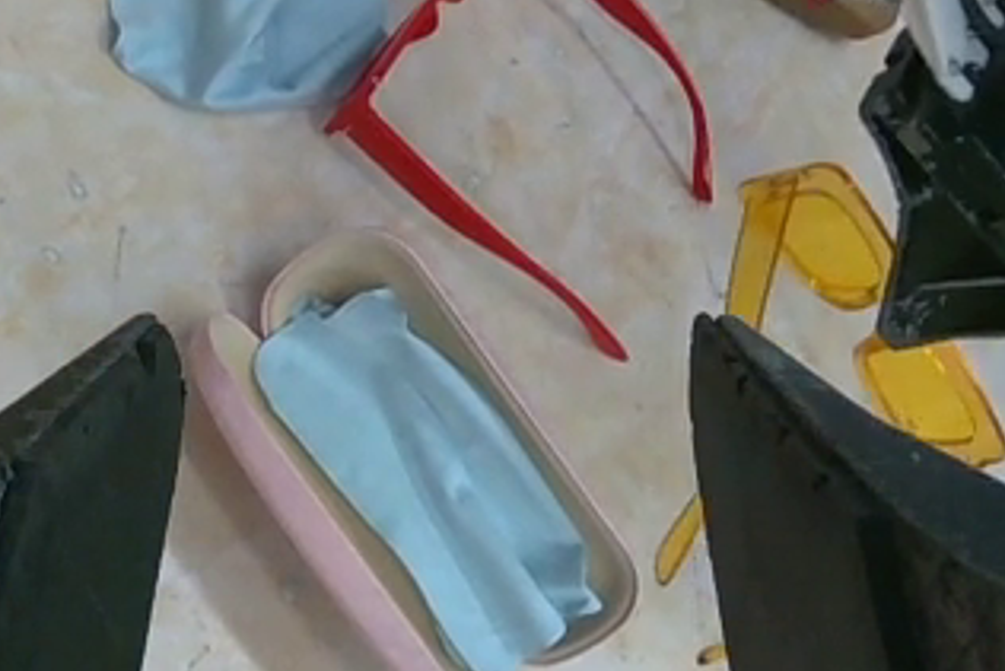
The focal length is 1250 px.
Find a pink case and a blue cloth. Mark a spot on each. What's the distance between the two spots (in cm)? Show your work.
Pink case: at (345, 265), depth ≈ 41.8 cm
Blue cloth: at (395, 424), depth ≈ 41.3 cm
Difference in the image plane ≈ 5.5 cm
Depth difference = 41.8 - 41.3 = 0.5 cm
Distance = √(difference in the image plane² + depth difference²) = √(5.5² + 0.5²) = 5.5 cm
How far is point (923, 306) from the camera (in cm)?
43.7
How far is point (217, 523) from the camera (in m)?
0.390
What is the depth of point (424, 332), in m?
0.419
